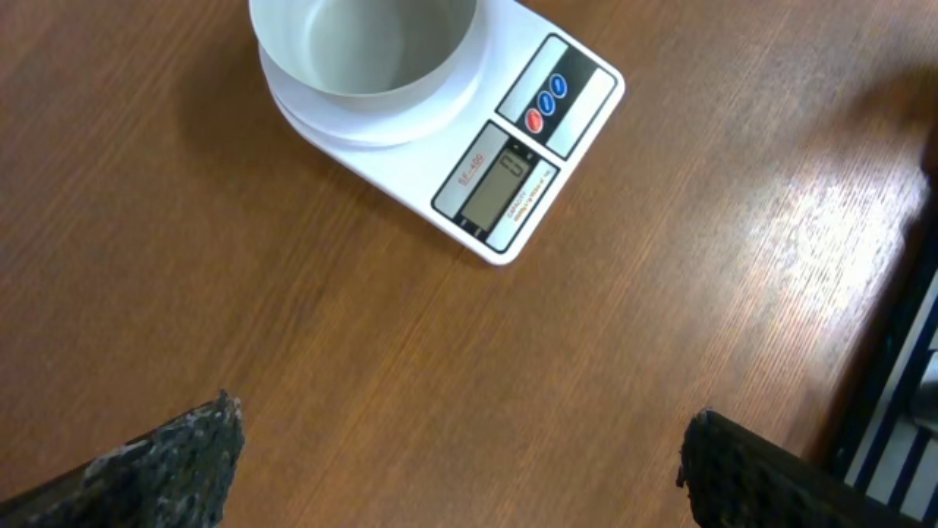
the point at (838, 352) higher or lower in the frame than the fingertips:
higher
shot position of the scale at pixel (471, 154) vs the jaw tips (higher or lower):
higher
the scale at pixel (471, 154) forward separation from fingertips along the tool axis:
22.6 cm
